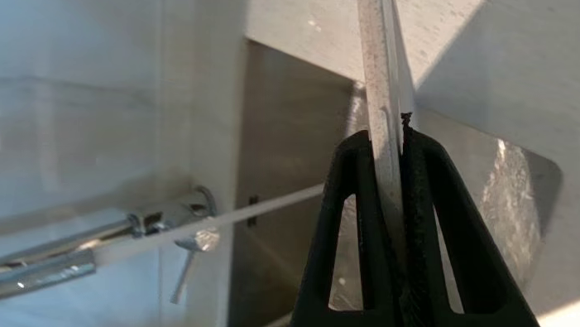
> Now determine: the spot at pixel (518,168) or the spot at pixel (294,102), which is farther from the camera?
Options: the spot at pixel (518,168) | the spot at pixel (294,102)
the spot at pixel (294,102)
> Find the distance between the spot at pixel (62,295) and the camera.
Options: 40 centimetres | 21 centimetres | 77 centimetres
77 centimetres
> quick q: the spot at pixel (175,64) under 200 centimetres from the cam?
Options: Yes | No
Yes
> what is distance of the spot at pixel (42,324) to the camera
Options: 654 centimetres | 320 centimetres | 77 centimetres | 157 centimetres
77 centimetres
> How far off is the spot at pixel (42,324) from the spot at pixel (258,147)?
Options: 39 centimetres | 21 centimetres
39 centimetres
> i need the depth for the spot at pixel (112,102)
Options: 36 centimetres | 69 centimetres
69 centimetres
